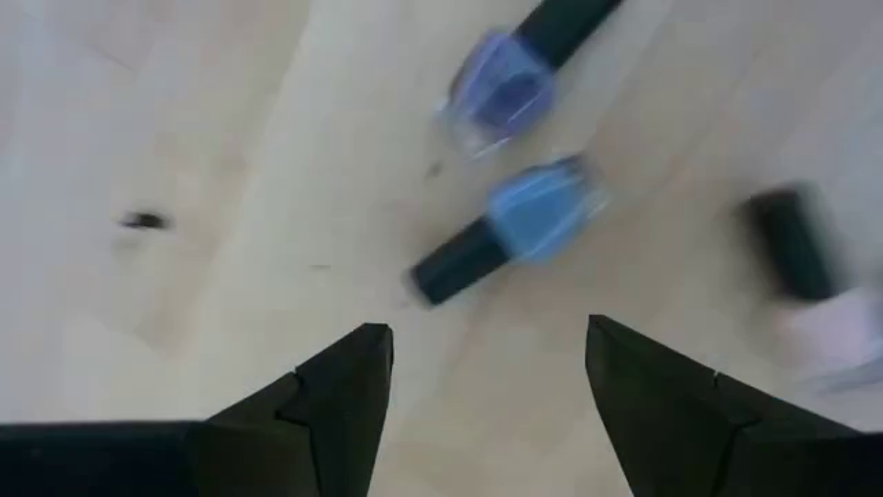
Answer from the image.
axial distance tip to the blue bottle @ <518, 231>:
3.1 cm
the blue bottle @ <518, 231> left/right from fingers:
Right: 1.1 cm
